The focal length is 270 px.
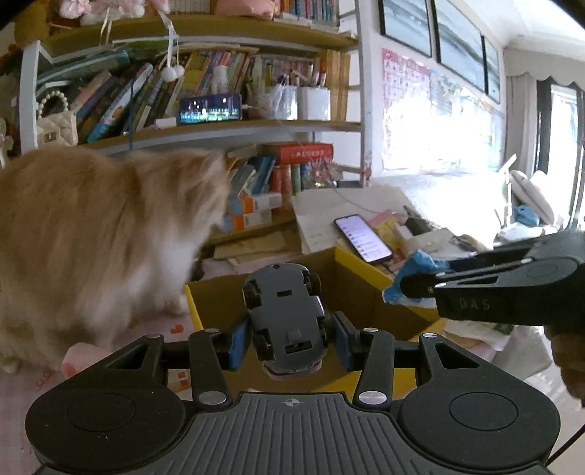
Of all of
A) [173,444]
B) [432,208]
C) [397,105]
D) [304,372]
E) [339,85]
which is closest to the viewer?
[173,444]

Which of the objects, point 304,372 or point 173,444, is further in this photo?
point 304,372

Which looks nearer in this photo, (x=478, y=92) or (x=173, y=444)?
(x=173, y=444)

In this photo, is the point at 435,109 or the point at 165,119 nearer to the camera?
the point at 165,119

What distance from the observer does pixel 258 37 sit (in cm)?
61.3

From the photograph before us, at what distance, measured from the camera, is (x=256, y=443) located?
0.046 m

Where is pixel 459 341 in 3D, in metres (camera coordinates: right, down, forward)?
(0.263, 0.142, 0.363)

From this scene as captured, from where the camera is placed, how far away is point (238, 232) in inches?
28.22

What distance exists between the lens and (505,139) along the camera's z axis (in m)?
2.381

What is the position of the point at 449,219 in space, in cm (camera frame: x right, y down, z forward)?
(93.7, -19.9, 145.6)

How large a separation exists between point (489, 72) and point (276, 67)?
2577 millimetres

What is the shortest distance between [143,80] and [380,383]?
2.362 ft

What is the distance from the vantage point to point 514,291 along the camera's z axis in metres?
0.090

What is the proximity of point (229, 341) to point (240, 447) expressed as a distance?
5.8 cm

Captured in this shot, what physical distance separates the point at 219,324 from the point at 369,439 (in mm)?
347

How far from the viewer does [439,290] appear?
137 mm

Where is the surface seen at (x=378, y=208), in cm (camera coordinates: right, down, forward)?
(22.2, -11.6, 69.6)

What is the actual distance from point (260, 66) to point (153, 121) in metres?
0.308

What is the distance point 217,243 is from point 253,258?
122 millimetres

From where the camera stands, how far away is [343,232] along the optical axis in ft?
2.031

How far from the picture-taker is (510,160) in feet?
5.149

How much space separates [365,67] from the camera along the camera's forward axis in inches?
27.73

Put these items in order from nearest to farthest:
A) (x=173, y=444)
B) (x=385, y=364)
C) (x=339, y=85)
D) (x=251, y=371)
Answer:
1. (x=173, y=444)
2. (x=385, y=364)
3. (x=251, y=371)
4. (x=339, y=85)
